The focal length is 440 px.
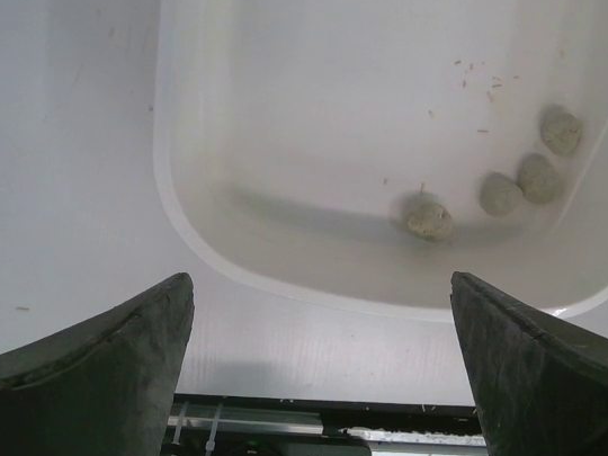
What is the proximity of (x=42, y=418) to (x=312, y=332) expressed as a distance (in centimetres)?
28.7

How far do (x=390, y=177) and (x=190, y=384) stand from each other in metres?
0.23

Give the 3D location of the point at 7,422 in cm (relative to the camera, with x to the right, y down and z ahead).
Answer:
(-4.3, 2.9, 6.6)

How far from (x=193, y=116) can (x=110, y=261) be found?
4.90 inches

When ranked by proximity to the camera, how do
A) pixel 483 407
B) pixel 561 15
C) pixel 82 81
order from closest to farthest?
pixel 483 407, pixel 82 81, pixel 561 15

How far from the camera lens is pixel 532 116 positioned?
349mm

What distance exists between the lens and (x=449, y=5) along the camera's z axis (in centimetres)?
33.1

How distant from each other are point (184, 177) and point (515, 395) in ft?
0.68

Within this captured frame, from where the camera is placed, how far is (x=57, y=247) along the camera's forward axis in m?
0.32

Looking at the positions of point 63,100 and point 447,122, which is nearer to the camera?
point 63,100

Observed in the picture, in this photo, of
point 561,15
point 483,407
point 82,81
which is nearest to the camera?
point 483,407

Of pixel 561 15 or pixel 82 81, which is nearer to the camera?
pixel 82 81

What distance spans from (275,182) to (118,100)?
0.406 ft

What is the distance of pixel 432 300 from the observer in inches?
10.80

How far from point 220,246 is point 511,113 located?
25.8 cm

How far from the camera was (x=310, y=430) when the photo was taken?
36.2 centimetres

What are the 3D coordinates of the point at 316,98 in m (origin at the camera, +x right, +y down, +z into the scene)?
(0.010, -0.097, 0.328)

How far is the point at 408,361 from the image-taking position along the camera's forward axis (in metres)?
0.36

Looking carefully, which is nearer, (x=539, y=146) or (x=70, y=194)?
(x=70, y=194)

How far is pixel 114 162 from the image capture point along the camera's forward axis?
31.9cm

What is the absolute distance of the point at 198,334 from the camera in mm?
341

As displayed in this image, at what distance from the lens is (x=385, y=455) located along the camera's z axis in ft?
1.22

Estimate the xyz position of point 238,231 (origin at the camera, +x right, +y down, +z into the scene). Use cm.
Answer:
(-4.8, 0.3, 32.3)
